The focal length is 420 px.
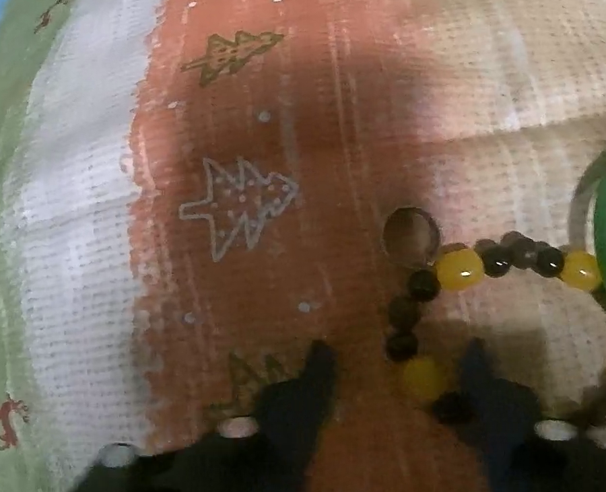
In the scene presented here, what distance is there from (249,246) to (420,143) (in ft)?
0.211

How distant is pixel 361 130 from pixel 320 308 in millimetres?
60

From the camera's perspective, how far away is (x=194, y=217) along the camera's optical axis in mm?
138

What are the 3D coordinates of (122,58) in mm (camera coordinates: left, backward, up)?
(89, -168, 85)

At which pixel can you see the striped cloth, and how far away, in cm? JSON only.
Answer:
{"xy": [52, 159], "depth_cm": 15.9}

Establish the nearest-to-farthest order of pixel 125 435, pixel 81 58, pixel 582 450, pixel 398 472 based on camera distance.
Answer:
pixel 582 450 < pixel 398 472 < pixel 125 435 < pixel 81 58

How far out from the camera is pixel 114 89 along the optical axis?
16.3 cm

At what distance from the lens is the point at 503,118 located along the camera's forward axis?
0.123 metres

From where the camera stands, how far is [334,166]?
13.3 cm

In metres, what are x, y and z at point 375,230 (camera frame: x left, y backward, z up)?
(-0.022, -0.125, 0.005)

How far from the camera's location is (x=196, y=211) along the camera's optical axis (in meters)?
0.139

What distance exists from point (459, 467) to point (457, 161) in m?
0.095

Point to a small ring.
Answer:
[411, 231]

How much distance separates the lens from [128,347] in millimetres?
131

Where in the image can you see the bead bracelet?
(460, 266)

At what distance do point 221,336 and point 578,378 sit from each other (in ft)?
0.363

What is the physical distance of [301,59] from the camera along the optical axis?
14.4cm

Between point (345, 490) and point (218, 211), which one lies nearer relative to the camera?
point (345, 490)

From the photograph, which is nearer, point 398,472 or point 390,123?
point 398,472

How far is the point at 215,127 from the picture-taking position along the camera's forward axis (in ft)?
0.474
